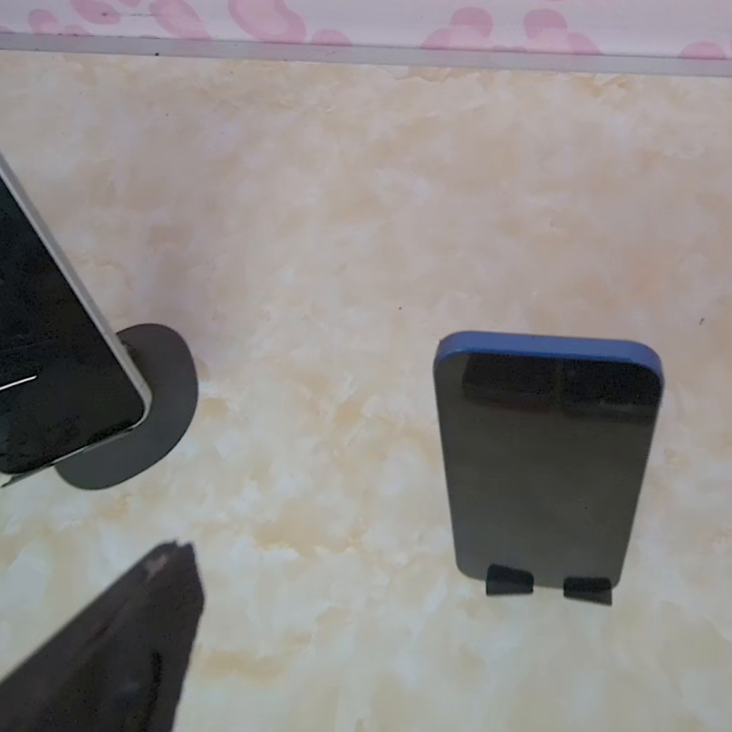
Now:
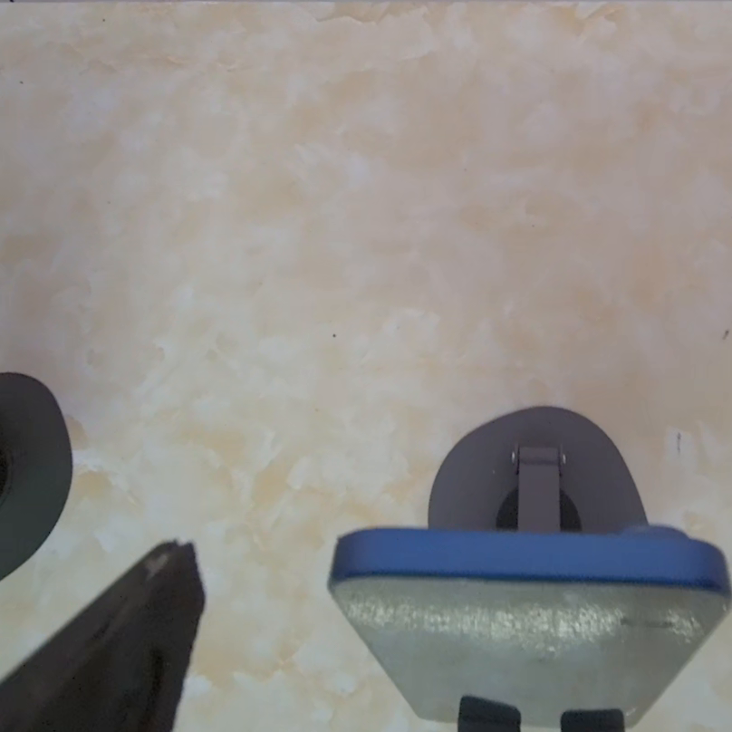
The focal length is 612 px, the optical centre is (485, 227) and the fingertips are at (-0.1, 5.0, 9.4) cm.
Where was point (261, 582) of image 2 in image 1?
[338, 484]
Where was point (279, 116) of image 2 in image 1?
[363, 147]
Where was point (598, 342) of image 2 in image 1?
[602, 322]
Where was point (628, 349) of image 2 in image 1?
[625, 328]
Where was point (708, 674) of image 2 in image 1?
[677, 565]
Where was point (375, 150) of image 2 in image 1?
[436, 176]
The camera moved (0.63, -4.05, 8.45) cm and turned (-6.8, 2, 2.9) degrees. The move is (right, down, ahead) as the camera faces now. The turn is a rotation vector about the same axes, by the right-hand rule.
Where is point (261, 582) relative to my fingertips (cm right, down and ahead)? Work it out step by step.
Same point in image 1: (338, 484)
Lens distortion: small
With the camera's turn undone = (338, 484) rotated by (6.8, -2, -2.9) degrees = (333, 411)
Disparity in y = 411 - 582 = -171 px
Pixels from centre = 411 - 227 = 184 px
Depth = (focal length * move down - pixels from centre * move ahead) / disparity = (612 * (-4.05) - 184 * 8.45) / (-171) = (-2478.6 - 1554.8) / (-171) = -4033.4 / (-171) = 23.6 cm
Right of the camera: about -8.6 cm
Down from the camera: about 12.9 cm
Offset = (right, down, depth) - fingertips = (-8.6, 12.9, 23.6) - (-0.1, 5.0, 9.4) = (-8.5, 7.9, 14.2) cm
If I closed now, would that point be between the fingertips? no
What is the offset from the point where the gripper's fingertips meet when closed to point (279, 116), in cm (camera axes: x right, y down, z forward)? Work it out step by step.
Same point in image 1: (363, 147)
Lens distortion: small
With the camera's turn undone = (363, 147) rotated by (6.8, -2, -2.9) degrees = (332, 78)
Disparity in x = 332 - 279 = 53 px
Pixels from centre = 332 - 485 = -153 px
Depth = (focal length * move right - pixels from centre * move ahead) / disparity = (612 * 0.63 - (-153) * 8.45) / 53 = (385.56 - (-1292.85)) / 53 = 1678.41 / 53 = 31.7 cm
Right of the camera: about -10.7 cm
Down from the camera: about -5.4 cm
Offset = (right, down, depth) - fingertips = (-10.7, -5.4, 31.7) - (-0.1, 5.0, 9.4) = (-10.6, -10.4, 22.3) cm
If I closed now, would that point be between the fingertips? no
